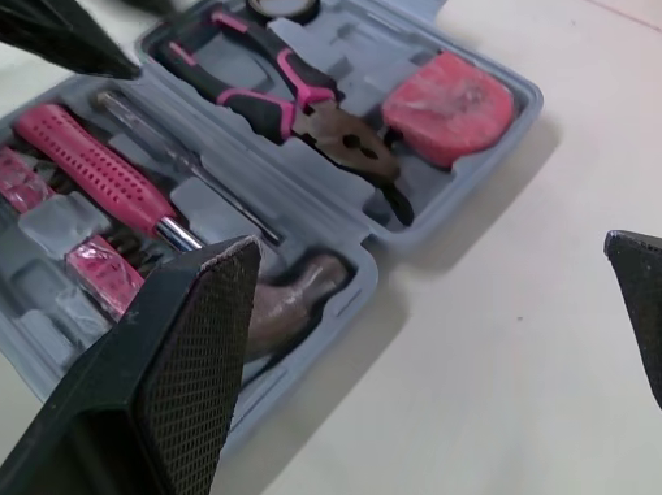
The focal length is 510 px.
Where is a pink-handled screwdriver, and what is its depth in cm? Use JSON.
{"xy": [107, 177], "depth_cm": 23.2}
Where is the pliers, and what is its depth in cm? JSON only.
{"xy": [315, 118], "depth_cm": 25.2}
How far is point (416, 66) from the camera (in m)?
0.270
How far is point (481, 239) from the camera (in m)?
0.230
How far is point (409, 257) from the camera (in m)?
0.226
